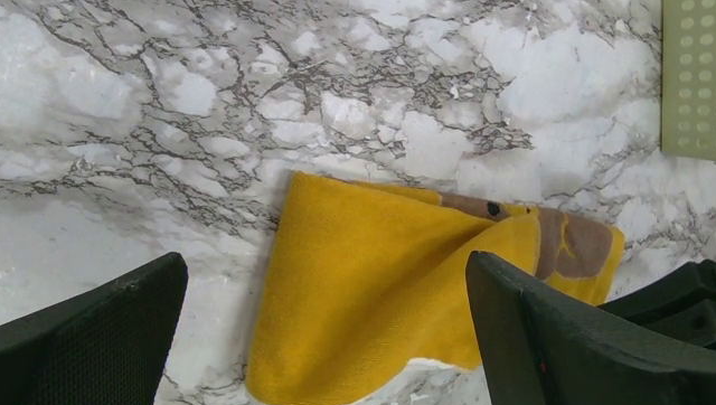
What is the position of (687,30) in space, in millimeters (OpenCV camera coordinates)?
(282, -147, 416)

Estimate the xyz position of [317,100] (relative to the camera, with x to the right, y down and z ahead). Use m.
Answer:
(-0.024, -0.059, 0.278)

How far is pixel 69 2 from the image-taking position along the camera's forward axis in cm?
20.9

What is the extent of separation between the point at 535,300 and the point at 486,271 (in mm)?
31

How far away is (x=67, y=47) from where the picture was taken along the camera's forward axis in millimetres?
211

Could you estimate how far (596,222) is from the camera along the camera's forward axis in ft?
1.379

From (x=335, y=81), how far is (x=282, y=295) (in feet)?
0.414

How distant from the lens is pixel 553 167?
1.292 feet

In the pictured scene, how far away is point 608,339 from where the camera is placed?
0.267 ft

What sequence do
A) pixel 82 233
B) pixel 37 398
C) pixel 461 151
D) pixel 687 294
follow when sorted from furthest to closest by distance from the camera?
1. pixel 461 151
2. pixel 687 294
3. pixel 82 233
4. pixel 37 398

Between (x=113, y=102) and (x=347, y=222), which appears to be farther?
(x=347, y=222)

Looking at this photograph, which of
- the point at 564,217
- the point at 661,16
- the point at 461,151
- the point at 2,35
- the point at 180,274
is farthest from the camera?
the point at 661,16

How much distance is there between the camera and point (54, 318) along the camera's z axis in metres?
0.091

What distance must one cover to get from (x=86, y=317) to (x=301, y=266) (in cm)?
18.1

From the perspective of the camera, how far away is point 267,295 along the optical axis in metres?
0.269

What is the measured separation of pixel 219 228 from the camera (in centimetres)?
26.2

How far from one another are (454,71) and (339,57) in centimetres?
8.8

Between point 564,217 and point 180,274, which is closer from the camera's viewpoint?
point 180,274

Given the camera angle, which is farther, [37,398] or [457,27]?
[457,27]

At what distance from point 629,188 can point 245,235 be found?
36.9 centimetres

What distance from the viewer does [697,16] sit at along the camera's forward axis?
0.406 metres

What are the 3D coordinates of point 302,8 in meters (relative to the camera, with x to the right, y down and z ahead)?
(-0.030, -0.106, 0.263)

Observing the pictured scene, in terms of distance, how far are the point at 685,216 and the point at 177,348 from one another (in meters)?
0.521
